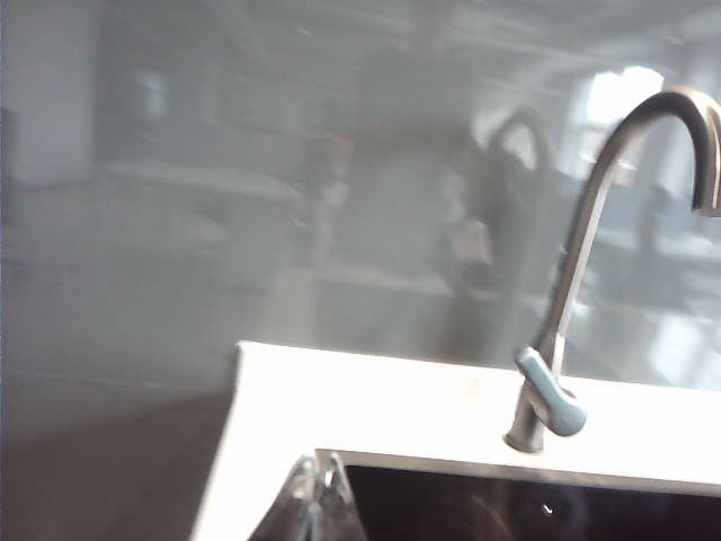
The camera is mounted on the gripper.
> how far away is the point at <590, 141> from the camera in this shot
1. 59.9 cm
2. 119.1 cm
1
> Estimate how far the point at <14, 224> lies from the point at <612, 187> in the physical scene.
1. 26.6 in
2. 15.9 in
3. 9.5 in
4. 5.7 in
1
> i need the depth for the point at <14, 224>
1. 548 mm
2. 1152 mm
1
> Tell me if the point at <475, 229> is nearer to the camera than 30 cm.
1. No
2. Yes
1
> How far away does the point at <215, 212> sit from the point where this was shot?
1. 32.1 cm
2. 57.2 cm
2
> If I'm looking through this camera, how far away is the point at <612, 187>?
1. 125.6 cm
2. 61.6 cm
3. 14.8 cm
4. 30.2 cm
2
